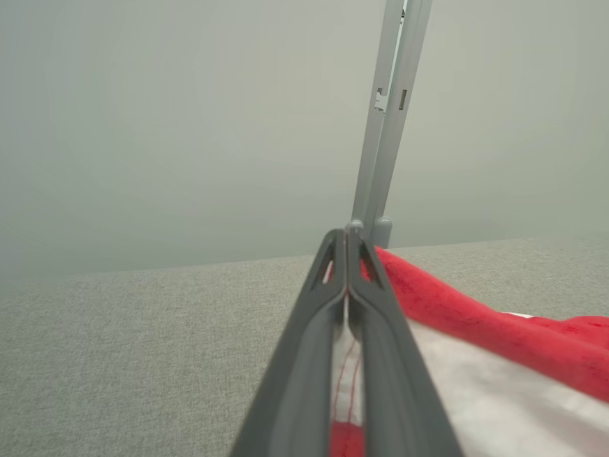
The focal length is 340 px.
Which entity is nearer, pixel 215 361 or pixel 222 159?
pixel 215 361

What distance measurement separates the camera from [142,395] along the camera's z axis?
0.735 ft

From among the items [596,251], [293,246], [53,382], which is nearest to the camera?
[53,382]

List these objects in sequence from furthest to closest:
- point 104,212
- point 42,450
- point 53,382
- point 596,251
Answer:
point 104,212 > point 596,251 > point 53,382 > point 42,450

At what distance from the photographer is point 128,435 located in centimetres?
20.2

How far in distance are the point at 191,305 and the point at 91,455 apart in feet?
0.41

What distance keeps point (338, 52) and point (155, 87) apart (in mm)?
281

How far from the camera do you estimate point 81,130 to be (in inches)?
20.08

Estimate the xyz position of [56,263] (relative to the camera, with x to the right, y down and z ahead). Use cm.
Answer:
(-41.8, 5.9, 60.0)

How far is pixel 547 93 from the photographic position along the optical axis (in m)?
0.65

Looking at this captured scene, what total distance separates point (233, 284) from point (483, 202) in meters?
0.65

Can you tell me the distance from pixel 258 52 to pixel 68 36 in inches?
9.70

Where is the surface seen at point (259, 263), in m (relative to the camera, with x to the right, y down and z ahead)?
(-0.046, 0.036, 0.363)

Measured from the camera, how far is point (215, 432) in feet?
0.67

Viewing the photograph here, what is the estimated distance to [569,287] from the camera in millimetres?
356

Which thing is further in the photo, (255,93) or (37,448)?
(255,93)

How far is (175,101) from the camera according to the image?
0.52 m

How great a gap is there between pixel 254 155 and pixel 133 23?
244 millimetres

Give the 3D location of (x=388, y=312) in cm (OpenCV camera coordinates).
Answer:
(1.8, 1.8, 7.3)

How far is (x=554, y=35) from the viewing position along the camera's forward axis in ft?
1.93

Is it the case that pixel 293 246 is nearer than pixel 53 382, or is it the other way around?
pixel 53 382

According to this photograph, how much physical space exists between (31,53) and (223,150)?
273 mm

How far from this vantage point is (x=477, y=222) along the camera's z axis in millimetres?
777
